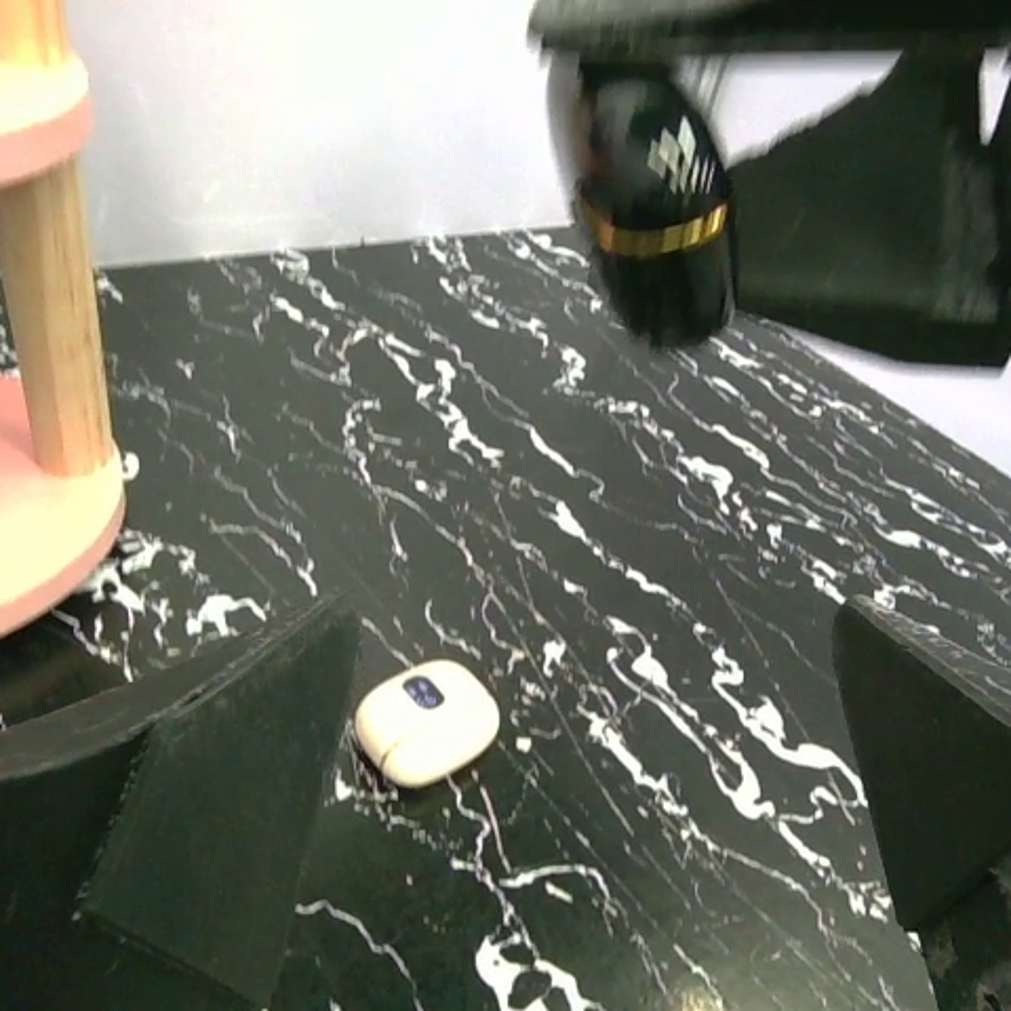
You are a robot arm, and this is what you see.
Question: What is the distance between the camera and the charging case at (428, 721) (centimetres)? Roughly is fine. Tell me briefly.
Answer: The distance between the lens and the charging case at (428, 721) is 32 centimetres.

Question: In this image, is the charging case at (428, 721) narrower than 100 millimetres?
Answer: yes

